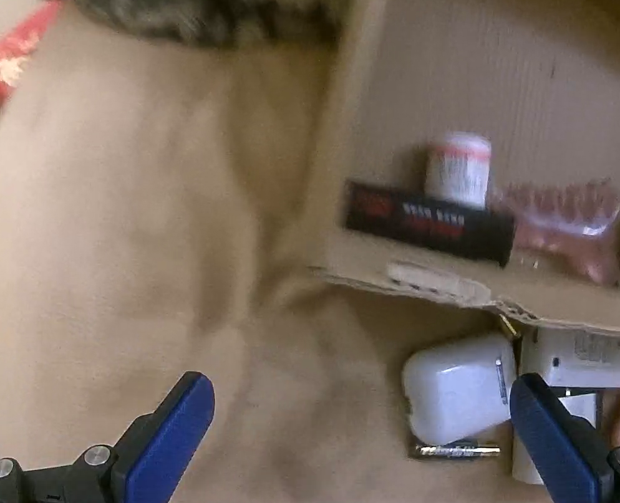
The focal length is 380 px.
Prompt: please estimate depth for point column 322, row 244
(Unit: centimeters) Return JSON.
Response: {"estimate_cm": 6.7}

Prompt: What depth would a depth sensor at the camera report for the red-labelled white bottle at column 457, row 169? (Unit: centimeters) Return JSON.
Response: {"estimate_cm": 14.0}

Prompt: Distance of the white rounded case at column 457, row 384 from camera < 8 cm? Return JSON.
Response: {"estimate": false}

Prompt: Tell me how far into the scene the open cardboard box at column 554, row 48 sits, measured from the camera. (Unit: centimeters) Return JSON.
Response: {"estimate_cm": 15.4}

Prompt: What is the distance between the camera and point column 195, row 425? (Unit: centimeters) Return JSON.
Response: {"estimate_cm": 9.9}

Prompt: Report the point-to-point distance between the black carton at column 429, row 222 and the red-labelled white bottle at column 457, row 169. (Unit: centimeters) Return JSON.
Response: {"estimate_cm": 2.6}

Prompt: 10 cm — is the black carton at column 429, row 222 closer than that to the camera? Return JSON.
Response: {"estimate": false}

